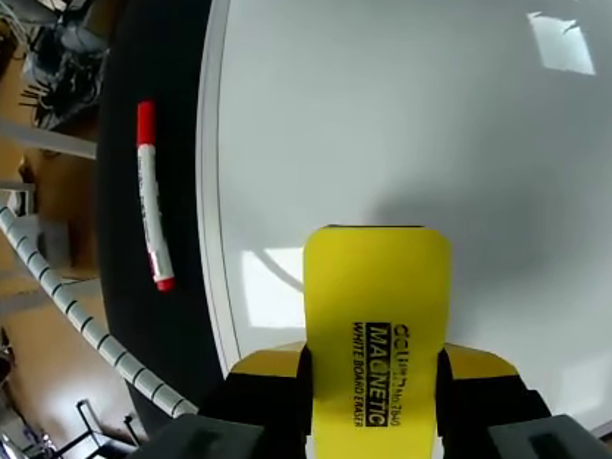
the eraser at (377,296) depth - 90 mm
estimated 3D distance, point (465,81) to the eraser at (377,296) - 151 mm
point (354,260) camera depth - 92 mm
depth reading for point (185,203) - 210 mm
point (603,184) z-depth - 134 mm
